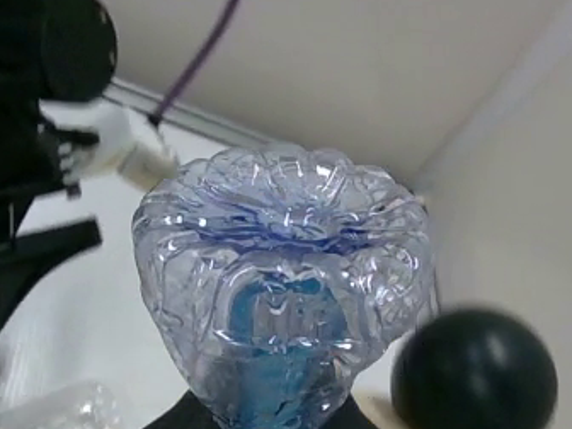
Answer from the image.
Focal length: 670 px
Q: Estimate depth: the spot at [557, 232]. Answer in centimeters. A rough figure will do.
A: About 73 cm from the camera.
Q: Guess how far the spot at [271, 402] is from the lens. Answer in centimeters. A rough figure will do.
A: Depth: 10 cm.
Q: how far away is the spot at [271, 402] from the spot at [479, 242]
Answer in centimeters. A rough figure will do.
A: That's roughly 80 cm.
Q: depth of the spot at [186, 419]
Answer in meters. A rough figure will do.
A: Depth: 0.10 m.
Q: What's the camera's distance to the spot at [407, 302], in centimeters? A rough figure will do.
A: Roughly 12 cm from the viewpoint.
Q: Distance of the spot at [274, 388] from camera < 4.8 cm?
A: No.
